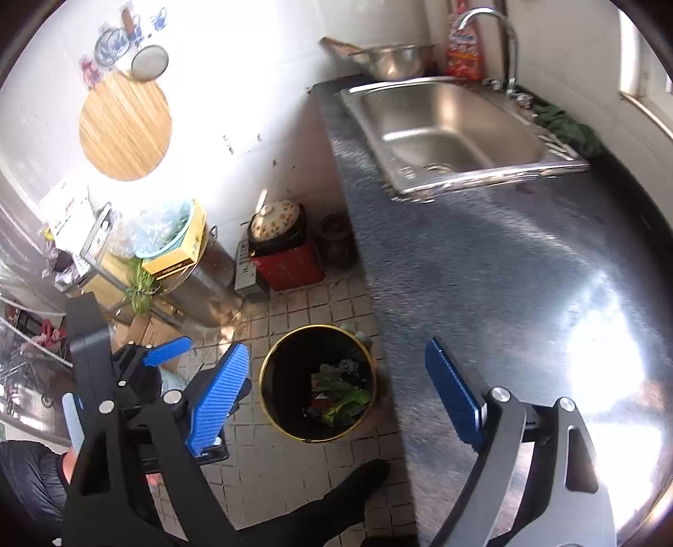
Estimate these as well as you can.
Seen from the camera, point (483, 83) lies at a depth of 0.469 meters.
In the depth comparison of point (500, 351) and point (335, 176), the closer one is point (500, 351).
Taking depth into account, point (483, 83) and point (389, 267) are 0.646 meters apart.
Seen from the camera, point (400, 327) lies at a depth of 0.227 meters.
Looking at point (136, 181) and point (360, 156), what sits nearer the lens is point (360, 156).
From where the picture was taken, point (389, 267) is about 0.263 meters away.
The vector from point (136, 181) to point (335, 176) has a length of 0.915 meters.
